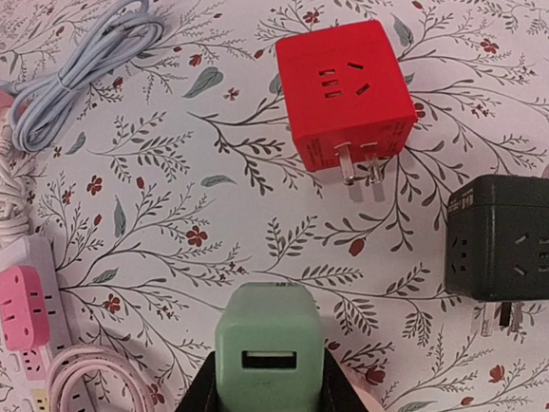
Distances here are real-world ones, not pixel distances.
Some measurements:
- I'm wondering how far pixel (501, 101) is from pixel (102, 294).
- Best guess: 0.323 meters.
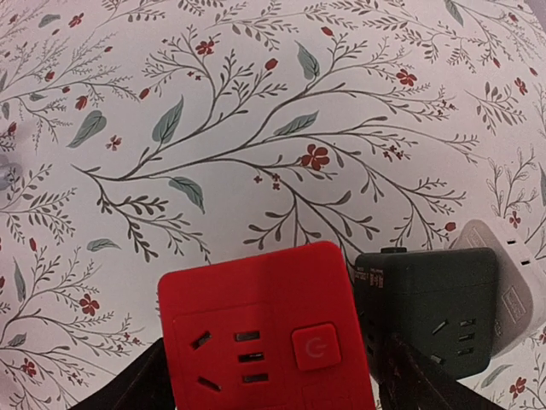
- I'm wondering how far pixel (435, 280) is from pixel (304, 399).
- Best guess: 0.064 meters.
